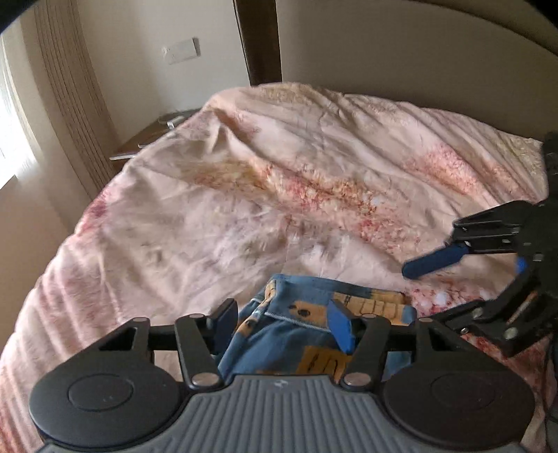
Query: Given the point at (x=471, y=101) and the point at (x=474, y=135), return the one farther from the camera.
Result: The point at (x=471, y=101) is farther.
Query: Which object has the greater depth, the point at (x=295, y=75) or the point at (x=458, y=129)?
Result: The point at (x=295, y=75) is further.
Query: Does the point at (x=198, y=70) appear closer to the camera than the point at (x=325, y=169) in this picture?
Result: No
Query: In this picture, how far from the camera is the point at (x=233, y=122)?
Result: Estimated at 47.0 cm.
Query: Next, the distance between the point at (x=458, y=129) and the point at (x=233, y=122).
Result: I'd say 45.8 cm.
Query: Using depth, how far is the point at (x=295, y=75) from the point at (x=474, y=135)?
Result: Somewhere around 48.1 cm.
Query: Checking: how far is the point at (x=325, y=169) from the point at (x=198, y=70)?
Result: It comes to 88.4 cm.
